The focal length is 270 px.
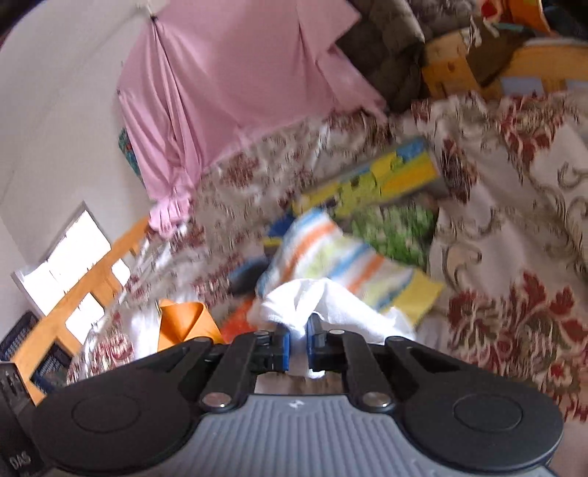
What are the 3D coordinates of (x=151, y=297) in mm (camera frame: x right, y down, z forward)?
(-306, 88, 507)

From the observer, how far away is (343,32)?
0.651 m

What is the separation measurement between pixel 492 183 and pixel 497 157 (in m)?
0.050

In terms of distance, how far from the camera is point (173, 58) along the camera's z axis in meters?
0.937

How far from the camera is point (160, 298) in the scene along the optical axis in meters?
0.466

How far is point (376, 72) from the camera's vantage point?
692 mm

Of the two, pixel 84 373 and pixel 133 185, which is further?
pixel 133 185

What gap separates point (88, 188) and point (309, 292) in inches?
70.01

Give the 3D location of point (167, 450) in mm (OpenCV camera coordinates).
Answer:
(-24, 36, 36)

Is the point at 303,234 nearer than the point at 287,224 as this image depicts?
Yes

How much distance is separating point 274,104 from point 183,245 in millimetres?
720

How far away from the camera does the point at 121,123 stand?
111.9cm

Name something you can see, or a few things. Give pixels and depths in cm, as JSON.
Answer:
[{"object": "bed", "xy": [484, 244], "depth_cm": 25.6}, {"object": "white cloth", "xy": [323, 304], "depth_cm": 13.7}]

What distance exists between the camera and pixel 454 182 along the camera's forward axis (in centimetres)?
36.2

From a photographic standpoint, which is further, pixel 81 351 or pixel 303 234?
pixel 81 351

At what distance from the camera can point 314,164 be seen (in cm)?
70.4

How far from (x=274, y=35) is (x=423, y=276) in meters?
1.195

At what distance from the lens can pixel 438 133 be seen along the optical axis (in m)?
0.440
